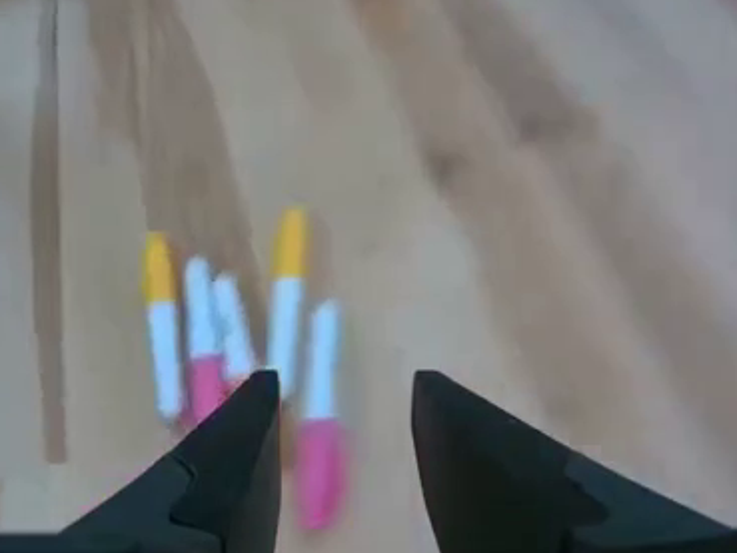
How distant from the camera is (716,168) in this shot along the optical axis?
293 millimetres

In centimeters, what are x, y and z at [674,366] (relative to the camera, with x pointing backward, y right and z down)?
(-24.8, 10.8, 3.2)

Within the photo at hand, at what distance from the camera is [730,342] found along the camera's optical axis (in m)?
0.25

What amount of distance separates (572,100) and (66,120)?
0.867 feet

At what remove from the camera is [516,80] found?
12.98 inches

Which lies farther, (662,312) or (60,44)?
(60,44)

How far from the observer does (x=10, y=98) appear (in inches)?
14.13

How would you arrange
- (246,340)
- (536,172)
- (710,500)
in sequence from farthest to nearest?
(536,172) > (246,340) > (710,500)

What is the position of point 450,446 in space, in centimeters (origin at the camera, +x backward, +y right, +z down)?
(-8.8, 1.0, 2.2)

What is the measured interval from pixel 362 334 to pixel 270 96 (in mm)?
149

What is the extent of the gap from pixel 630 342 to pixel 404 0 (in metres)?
0.23

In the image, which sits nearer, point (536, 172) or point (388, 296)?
point (388, 296)

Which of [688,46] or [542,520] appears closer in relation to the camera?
[542,520]

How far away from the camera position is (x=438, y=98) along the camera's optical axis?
0.33 meters

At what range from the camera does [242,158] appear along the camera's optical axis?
1.042ft

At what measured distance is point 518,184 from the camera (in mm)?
296

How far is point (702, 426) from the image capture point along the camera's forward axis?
236mm

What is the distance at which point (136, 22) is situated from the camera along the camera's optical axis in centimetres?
38.4

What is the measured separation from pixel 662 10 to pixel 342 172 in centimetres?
18.4

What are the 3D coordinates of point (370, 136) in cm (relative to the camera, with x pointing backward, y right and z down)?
(-31.9, 0.0, -6.8)

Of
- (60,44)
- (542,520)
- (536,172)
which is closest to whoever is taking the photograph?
(542,520)

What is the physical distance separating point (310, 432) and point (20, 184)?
0.697ft

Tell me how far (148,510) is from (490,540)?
40 mm
